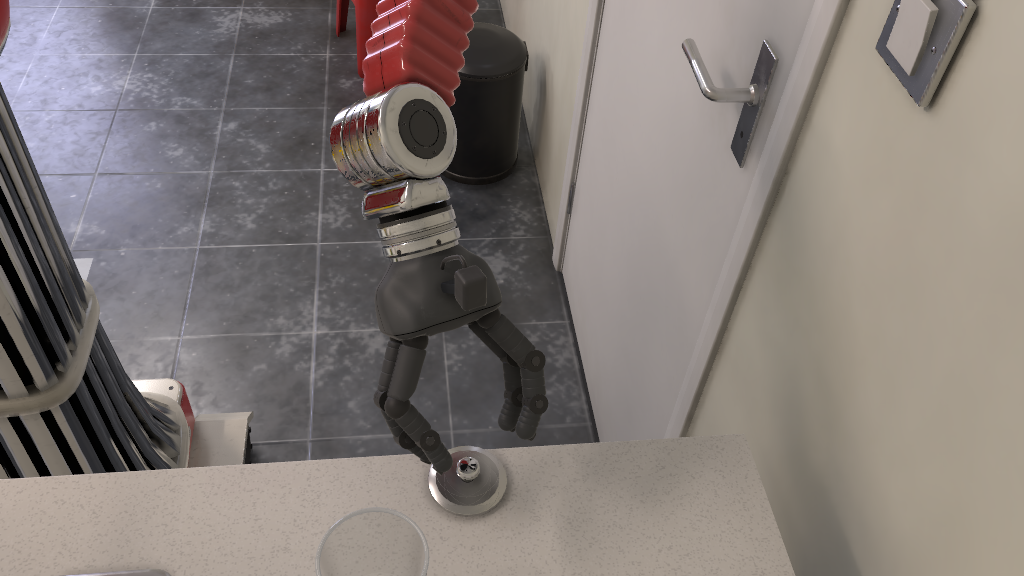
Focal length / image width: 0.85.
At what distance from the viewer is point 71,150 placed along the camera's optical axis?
7.941ft

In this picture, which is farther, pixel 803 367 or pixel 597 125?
pixel 597 125

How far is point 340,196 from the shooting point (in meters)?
2.366

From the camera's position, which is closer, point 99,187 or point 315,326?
point 315,326

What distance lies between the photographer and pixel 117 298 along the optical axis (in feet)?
6.755

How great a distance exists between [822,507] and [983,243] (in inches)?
14.02

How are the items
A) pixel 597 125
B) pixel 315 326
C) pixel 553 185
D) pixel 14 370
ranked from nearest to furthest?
pixel 14 370 → pixel 597 125 → pixel 315 326 → pixel 553 185

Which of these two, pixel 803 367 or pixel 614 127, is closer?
pixel 803 367

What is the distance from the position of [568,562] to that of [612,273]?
1.039 meters

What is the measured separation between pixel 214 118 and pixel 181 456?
137.7 cm

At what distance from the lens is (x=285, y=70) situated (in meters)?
2.765

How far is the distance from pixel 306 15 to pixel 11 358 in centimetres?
221.2

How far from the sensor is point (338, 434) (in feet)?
6.040

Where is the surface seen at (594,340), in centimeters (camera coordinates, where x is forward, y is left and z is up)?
(187.8, -17.8, -11.3)

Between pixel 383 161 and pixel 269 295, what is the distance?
5.147ft

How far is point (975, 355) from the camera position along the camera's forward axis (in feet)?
2.065

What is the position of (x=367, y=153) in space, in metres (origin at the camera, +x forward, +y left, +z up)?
(0.619, 0.103, 0.096)

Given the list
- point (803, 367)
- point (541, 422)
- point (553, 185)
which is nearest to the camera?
point (803, 367)

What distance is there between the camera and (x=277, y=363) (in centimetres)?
195.9

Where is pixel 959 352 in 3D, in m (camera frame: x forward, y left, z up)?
(0.647, -0.333, -0.048)

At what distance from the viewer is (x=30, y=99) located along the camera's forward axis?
2.568m

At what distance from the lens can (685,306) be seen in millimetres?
1277

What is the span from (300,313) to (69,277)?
3.161 ft
